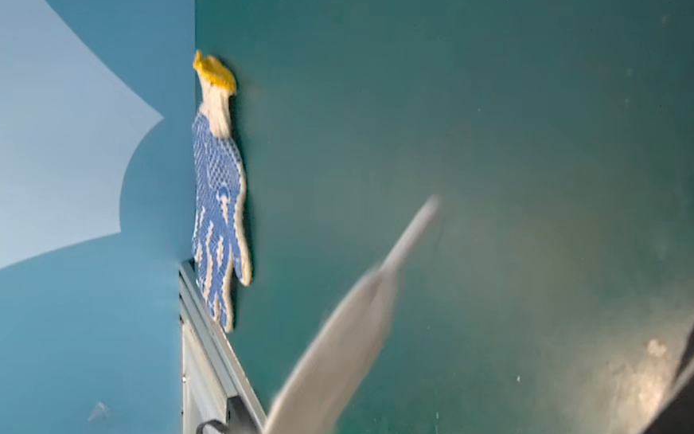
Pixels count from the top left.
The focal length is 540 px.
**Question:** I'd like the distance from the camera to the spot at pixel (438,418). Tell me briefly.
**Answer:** Close to 23.5 centimeters.

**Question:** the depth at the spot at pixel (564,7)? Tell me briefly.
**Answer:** Roughly 16.3 centimeters.

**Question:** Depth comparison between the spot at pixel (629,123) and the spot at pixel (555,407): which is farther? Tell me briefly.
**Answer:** The spot at pixel (555,407) is deeper.

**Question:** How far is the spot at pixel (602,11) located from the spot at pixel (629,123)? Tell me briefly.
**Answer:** They're about 3.2 centimeters apart.

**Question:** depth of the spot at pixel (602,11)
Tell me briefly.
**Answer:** 15.0 centimeters or so.

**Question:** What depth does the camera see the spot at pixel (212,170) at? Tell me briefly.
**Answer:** Close to 48.1 centimeters.

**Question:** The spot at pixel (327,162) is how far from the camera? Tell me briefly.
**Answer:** The depth is 31.9 centimeters.

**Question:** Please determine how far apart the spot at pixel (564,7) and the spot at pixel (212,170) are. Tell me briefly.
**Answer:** My estimate is 36.2 centimeters.

